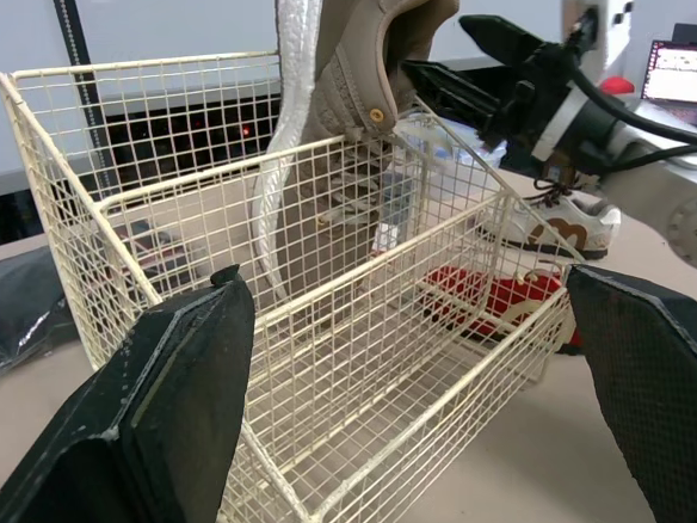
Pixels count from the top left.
estimated 3D distance, the spot at pixel column 645, row 321 to the spot at pixel column 215, row 360	6.8 centimetres
nearer of the spot at pixel column 390, row 18 and the spot at pixel column 645, row 321	The spot at pixel column 645, row 321
the spot at pixel column 240, row 322 distance from lens	9.1 centimetres
depth reading for the spot at pixel column 381, row 182	32.2 centimetres
the spot at pixel column 585, row 312 z distance from camera	9.3 centimetres
camera range to the spot at pixel column 215, row 360	7.5 centimetres
point-to-point distance the spot at pixel column 390, row 18–the spot at pixel column 240, row 322	22.8 centimetres
